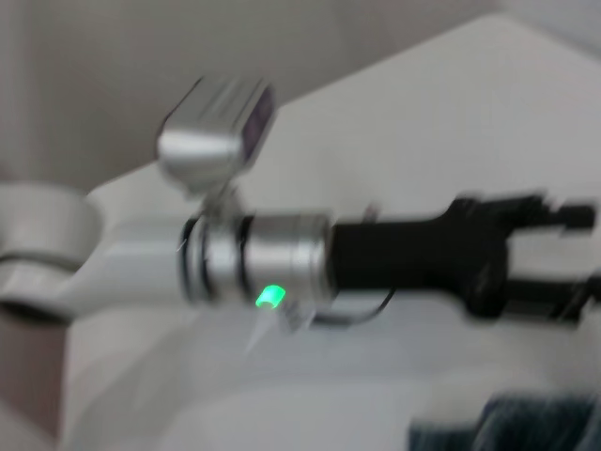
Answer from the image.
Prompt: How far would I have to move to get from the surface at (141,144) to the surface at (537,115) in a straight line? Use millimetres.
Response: 605 mm

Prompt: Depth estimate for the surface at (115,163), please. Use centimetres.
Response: 91.8 cm

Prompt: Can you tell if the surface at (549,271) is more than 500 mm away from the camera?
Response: no

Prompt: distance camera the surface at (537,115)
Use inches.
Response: 21.3 in

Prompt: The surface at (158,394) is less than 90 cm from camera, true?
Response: yes

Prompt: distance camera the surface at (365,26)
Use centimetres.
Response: 87.7 cm

